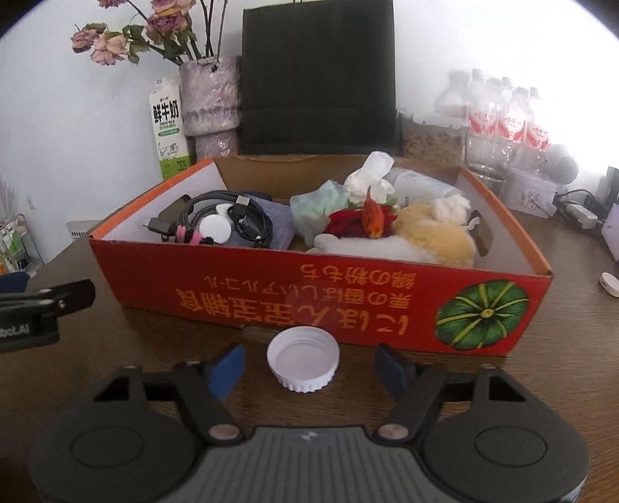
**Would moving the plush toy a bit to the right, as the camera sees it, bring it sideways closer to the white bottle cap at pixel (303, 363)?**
no

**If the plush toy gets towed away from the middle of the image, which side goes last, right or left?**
left

